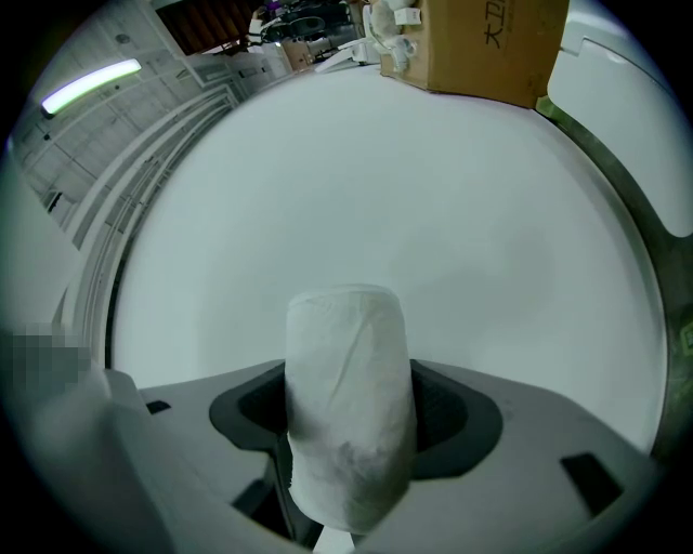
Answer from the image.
Seen from the camera, the surface at (197, 229) lies at a depth of 31.0 cm.
The depth at the surface at (389, 165) is 25.5 cm.
Comparing how far the surface at (413, 239) and the surface at (363, 167) are from the camera, the farther is the surface at (363, 167).
As the crow flies, the surface at (413, 239) to the surface at (483, 200) is 14.6 cm.
Of the surface at (483, 200) and the surface at (337, 124), the one with the larger depth is the surface at (337, 124).
The camera sees the surface at (308, 261) at a depth of 21.3 cm.
